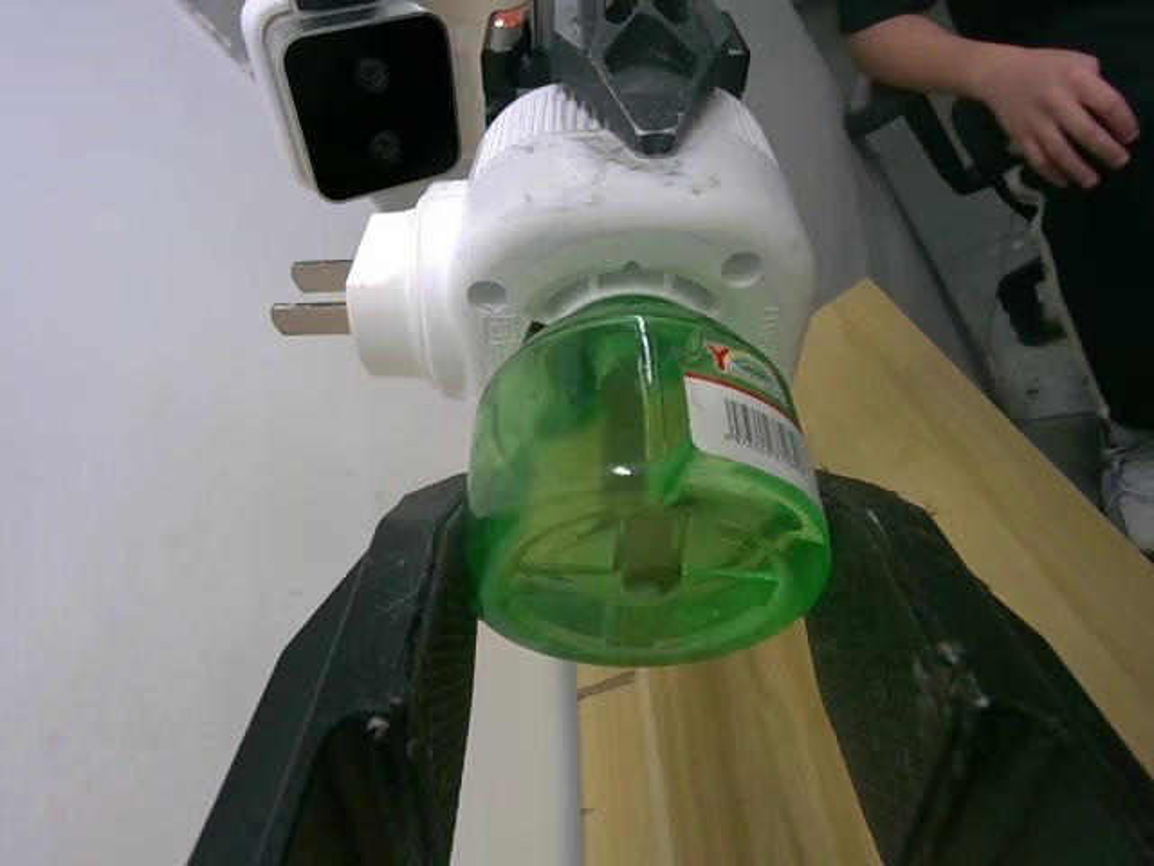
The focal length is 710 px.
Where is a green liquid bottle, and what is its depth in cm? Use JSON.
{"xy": [687, 424], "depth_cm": 7.9}
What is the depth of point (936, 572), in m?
0.069
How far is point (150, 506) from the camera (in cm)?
30.9
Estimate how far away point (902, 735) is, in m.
0.067
